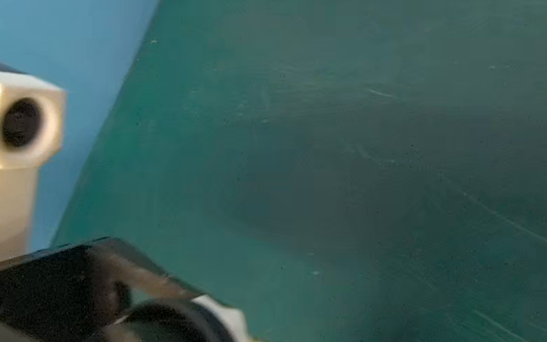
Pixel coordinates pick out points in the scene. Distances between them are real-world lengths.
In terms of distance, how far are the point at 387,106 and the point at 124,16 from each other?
508 millimetres

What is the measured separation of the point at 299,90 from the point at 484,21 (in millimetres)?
156

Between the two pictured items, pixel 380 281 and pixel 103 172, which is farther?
pixel 103 172

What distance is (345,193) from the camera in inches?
13.36

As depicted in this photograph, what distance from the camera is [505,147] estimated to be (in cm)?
28.1

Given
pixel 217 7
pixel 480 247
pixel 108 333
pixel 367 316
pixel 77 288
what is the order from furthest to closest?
pixel 217 7 → pixel 367 316 → pixel 480 247 → pixel 77 288 → pixel 108 333

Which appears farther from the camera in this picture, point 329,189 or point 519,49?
point 329,189

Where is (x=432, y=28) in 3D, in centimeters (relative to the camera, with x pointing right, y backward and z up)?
(12.0, -35.1, 10.0)

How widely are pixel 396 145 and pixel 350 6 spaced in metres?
0.148

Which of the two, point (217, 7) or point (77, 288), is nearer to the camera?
point (77, 288)

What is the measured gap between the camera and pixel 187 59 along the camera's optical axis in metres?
0.551

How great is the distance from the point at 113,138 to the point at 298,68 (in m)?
0.277

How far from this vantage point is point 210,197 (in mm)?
432

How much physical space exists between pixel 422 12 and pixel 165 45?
0.343 m

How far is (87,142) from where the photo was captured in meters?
0.656

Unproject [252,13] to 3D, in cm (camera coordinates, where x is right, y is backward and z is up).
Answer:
(-2.1, -50.8, 15.6)

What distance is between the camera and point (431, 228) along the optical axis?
11.36 inches

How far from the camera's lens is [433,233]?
0.287 meters

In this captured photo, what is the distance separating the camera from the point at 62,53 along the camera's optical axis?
0.662 metres

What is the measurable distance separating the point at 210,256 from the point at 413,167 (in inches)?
7.39

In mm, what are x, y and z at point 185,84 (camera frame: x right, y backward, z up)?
(-97, -535, 90)

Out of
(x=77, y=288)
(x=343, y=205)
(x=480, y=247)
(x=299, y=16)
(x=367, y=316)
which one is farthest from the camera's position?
(x=299, y=16)

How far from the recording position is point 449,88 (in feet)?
1.054
